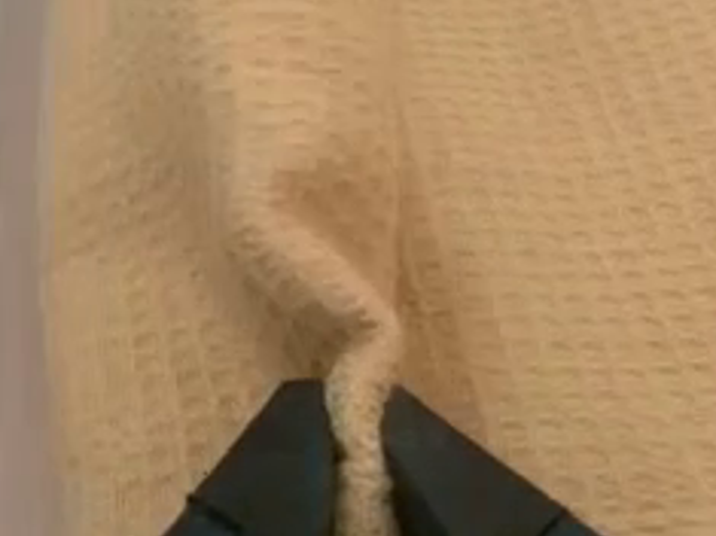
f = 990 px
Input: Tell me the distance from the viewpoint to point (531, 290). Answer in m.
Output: 0.133
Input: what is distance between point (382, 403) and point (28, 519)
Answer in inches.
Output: 2.6
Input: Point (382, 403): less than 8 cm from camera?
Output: no
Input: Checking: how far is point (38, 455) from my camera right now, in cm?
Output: 14.0
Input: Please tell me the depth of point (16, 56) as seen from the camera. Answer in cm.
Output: 18.8
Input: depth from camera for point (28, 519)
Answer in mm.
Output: 135
